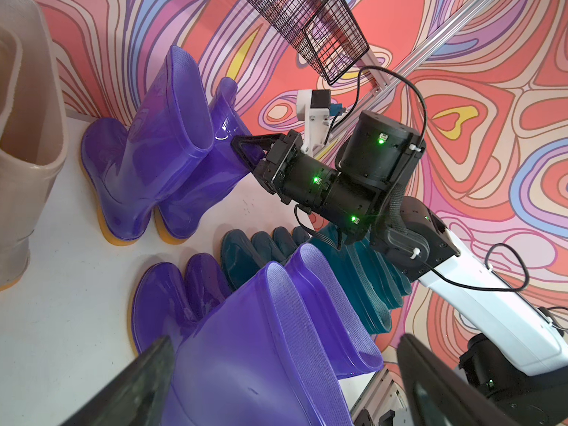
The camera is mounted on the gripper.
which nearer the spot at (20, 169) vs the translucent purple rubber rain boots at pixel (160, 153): The spot at (20, 169)
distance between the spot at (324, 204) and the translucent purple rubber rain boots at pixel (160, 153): 196 mm
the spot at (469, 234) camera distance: 661 mm
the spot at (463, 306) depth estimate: 295 mm
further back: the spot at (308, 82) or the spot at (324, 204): The spot at (308, 82)
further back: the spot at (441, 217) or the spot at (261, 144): The spot at (441, 217)
